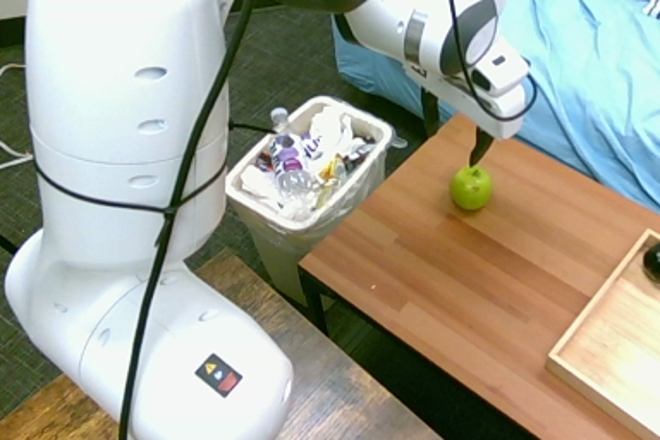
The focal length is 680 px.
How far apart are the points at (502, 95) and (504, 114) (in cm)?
2.5
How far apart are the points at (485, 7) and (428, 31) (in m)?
0.077
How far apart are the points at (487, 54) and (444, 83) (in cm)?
10.2
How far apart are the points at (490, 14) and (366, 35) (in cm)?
14.7
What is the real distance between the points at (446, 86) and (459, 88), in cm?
2.9
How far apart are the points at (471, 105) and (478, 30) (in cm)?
18.0
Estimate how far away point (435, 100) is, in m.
1.011
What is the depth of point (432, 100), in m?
1.016
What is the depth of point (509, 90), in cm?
88.4
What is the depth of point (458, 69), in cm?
78.7
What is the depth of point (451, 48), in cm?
75.8
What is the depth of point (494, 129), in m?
0.919
